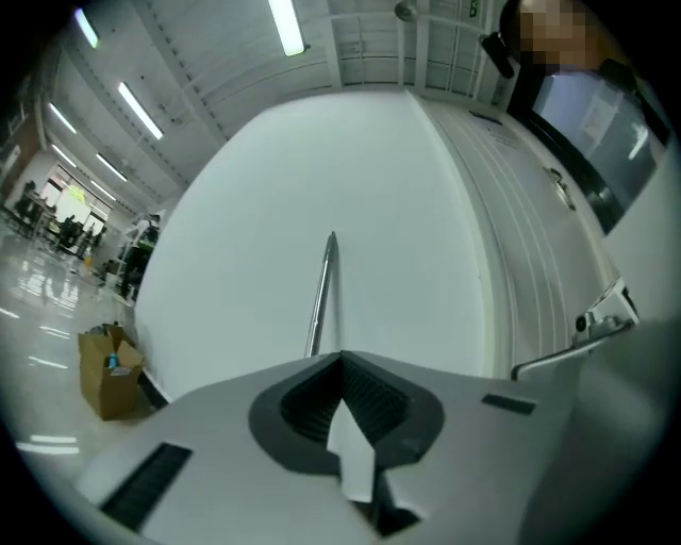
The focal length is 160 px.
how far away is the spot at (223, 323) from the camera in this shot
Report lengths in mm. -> ~351 millimeters
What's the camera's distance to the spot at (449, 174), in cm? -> ~45.6 centimeters
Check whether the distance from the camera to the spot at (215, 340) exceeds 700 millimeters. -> nope
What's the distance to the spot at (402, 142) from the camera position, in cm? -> ~56.8 centimeters
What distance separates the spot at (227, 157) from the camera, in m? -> ~0.771 meters
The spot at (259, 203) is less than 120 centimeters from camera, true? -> yep
